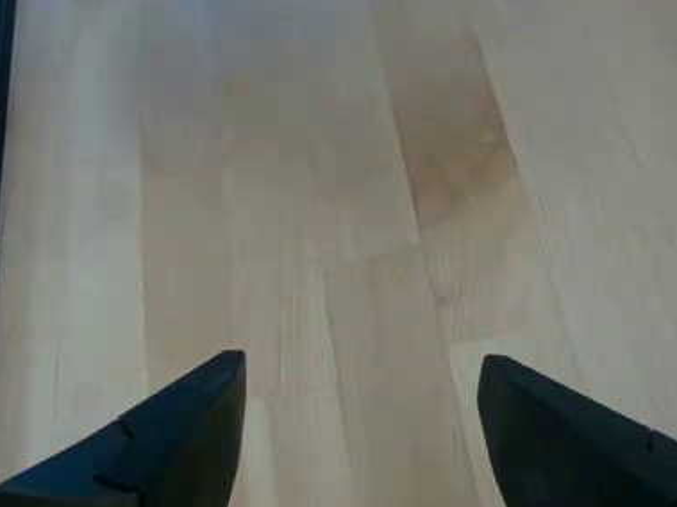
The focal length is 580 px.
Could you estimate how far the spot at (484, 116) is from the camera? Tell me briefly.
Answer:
The spot at (484, 116) appears at a camera distance of 27.3 centimeters.
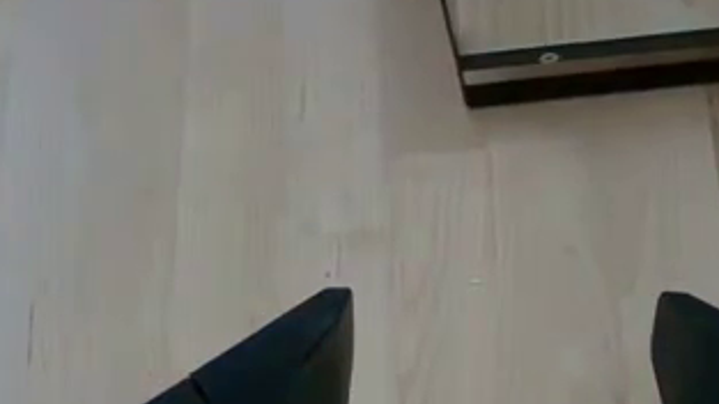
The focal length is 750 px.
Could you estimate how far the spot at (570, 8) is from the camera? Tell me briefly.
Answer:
The spot at (570, 8) appears at a camera distance of 27.9 centimeters.
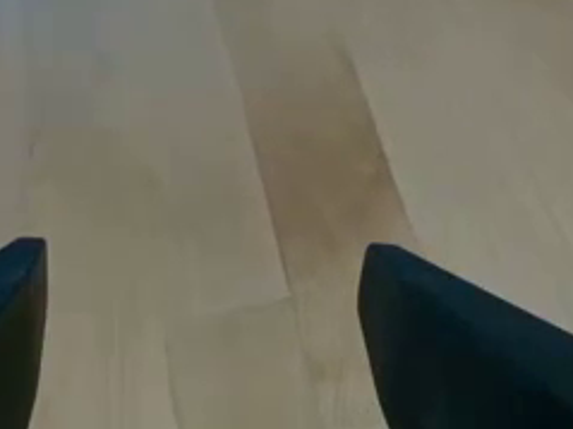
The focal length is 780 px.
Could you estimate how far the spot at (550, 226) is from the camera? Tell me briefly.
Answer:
The spot at (550, 226) appears at a camera distance of 28.8 centimeters.
